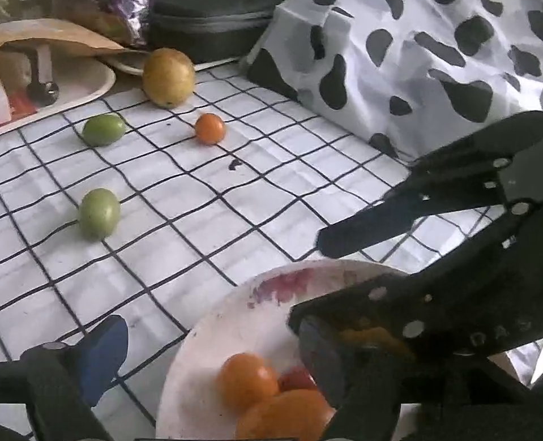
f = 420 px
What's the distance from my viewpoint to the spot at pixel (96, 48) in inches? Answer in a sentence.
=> The camera is 15.5 inches from the spot at pixel (96, 48).
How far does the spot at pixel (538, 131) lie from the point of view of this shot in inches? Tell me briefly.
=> 6.5 inches.
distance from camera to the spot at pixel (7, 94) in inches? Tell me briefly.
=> 14.3 inches.
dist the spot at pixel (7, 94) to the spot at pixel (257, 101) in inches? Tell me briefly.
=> Straight line: 10.6 inches.
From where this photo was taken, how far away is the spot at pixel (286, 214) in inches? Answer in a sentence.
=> I'd estimate 12.5 inches.
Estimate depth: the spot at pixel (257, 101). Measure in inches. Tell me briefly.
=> Close to 17.3 inches.
